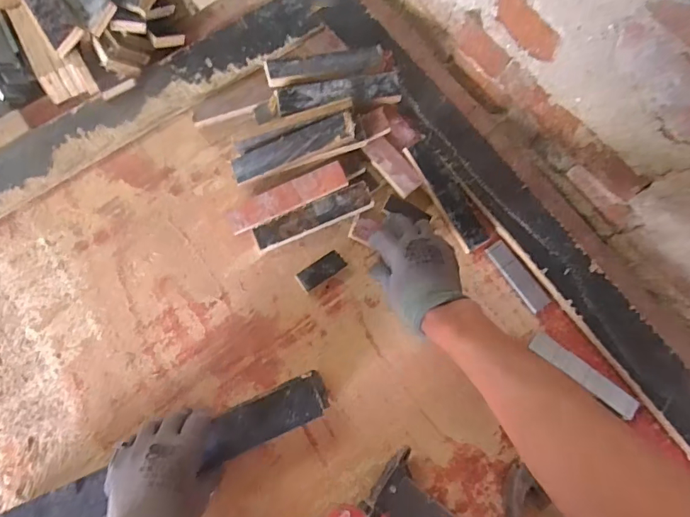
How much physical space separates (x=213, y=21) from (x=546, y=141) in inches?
21.19

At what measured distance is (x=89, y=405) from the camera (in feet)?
1.74

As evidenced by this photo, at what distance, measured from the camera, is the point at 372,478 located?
0.54 m

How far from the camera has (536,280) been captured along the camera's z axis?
24.22 inches

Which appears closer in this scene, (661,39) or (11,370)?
(661,39)

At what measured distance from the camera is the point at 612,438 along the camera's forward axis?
0.31 meters

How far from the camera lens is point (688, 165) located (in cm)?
53.0

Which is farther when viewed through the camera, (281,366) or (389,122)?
(389,122)

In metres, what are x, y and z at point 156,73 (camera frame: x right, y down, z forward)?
(-0.275, -0.269, 0.642)

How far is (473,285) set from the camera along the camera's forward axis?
0.61 meters

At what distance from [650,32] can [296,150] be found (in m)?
0.40

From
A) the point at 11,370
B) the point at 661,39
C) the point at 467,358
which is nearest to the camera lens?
the point at 467,358

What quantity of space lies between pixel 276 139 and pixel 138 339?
31.3 centimetres

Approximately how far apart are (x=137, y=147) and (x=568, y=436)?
2.014 feet

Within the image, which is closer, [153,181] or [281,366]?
[281,366]

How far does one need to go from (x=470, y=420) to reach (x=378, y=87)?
45.1 centimetres

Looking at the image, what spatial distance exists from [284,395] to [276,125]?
35.0cm

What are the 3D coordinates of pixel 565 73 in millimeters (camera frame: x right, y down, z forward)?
(276, -234, 586)

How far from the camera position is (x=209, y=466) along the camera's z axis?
19.09 inches

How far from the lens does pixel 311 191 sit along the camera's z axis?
0.60 metres

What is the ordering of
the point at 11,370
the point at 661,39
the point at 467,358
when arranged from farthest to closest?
the point at 11,370 > the point at 661,39 > the point at 467,358

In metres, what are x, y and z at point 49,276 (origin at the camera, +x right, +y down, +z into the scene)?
(-0.389, 0.024, 0.571)

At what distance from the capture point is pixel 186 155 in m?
0.63
